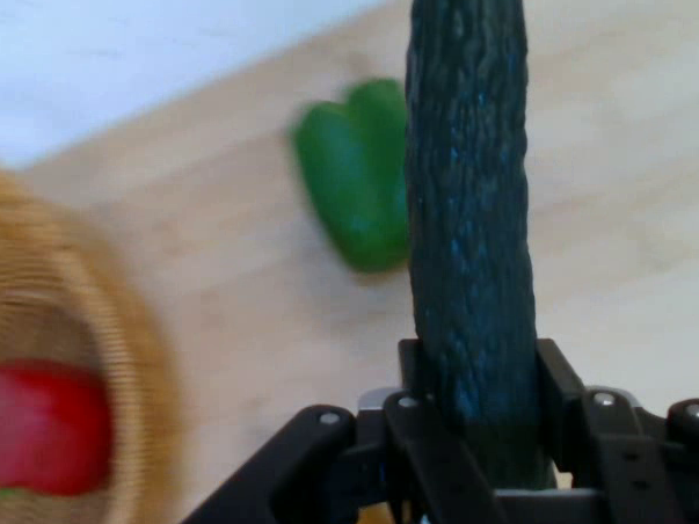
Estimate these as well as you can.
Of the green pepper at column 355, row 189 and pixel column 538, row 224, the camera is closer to the green pepper at column 355, row 189.
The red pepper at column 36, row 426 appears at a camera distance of 34.9 centimeters.
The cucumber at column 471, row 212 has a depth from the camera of 14.8 centimeters.
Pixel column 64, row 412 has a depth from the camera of 35.3 centimeters.
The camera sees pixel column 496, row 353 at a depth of 15.1 centimeters.
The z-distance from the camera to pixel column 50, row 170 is 45.5 centimeters.
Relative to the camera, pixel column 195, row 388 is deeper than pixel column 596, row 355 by 5.7 centimeters.
